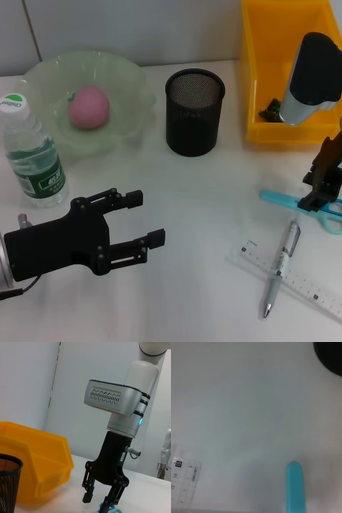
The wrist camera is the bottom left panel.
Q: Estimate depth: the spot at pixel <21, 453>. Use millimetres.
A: About 396 mm from the camera.
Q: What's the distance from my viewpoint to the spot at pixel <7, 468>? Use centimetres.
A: Roughly 35.4 cm.
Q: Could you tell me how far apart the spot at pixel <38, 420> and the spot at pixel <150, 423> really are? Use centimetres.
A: 194.7 cm
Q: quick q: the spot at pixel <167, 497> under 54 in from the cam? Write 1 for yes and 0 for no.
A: 1
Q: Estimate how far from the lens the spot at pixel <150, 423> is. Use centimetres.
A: About 253.8 cm from the camera.
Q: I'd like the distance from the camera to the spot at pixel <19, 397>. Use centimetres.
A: About 66.0 cm from the camera.
